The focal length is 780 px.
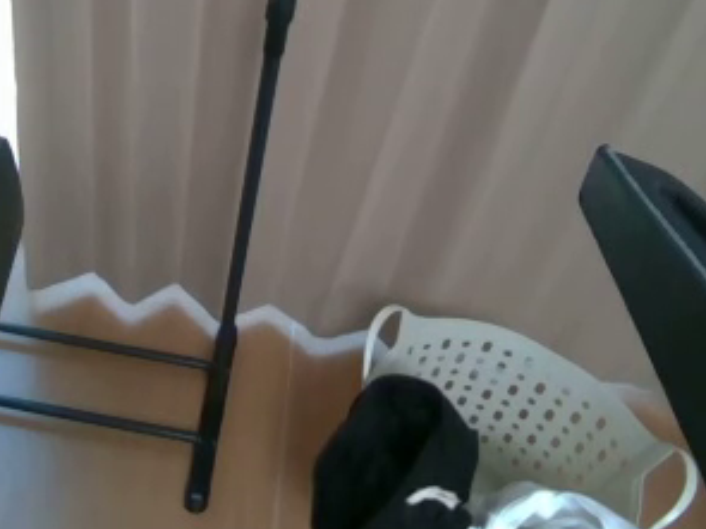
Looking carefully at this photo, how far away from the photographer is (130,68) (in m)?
1.17

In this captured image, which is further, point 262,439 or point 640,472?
point 262,439

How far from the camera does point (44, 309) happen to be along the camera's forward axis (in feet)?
4.98

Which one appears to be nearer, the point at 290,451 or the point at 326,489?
the point at 326,489

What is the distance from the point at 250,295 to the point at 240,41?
579mm

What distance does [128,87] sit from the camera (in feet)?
3.91

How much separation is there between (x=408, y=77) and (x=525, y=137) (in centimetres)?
21.1

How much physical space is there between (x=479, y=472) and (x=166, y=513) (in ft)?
1.80

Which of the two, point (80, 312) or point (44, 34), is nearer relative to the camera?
point (44, 34)

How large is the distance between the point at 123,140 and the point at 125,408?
50.0 cm

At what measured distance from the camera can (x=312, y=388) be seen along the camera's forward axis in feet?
5.11

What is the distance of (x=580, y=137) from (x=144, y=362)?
88.3cm

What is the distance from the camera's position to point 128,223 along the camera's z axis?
140.6 cm

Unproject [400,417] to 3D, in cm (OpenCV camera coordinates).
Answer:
(6.0, 20.7, 110.6)

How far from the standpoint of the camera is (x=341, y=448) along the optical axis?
1.09 m

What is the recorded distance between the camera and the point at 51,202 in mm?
1389

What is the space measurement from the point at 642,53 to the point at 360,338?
0.78 meters

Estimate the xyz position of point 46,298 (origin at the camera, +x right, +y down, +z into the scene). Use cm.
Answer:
(-62.9, 6.9, 153.6)

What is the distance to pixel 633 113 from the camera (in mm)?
1230

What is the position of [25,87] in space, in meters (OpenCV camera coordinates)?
(-0.545, -0.294, 1.216)

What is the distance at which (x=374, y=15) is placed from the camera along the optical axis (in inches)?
45.08
